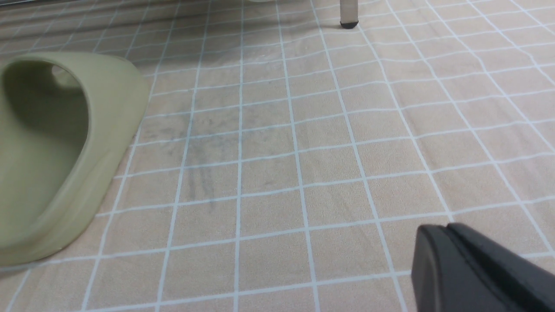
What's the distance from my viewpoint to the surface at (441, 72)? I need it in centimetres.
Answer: 39.1 cm.
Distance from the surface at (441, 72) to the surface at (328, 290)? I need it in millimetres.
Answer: 261 mm.
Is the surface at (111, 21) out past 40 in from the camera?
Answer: No.
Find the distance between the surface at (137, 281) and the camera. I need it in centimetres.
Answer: 25.9 cm.
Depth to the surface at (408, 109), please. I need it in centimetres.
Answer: 35.4 cm.
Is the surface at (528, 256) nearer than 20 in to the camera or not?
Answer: Yes.
